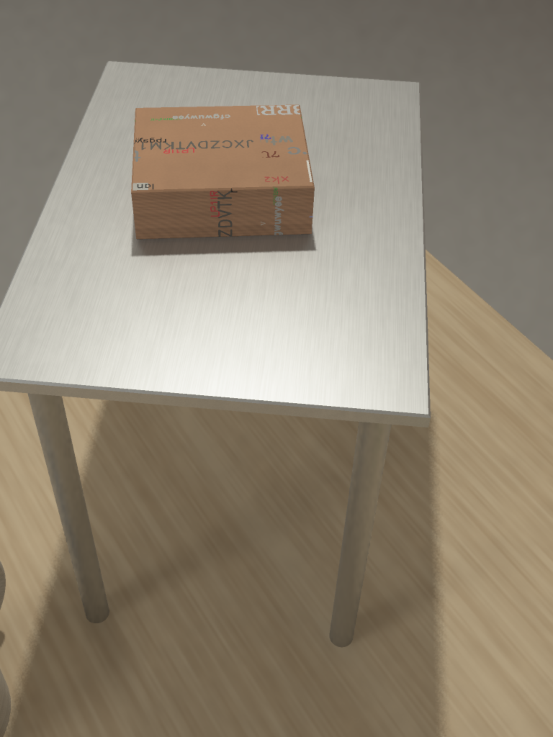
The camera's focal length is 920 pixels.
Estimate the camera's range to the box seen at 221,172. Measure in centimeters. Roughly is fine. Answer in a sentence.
That's 43 cm.
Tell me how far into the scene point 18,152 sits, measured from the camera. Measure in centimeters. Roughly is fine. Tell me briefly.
Depth: 222 cm.
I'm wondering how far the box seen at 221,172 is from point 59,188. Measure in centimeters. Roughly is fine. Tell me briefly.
Roughly 9 cm in a straight line.
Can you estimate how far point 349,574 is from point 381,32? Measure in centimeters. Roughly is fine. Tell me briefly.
Around 246 cm, point to point.
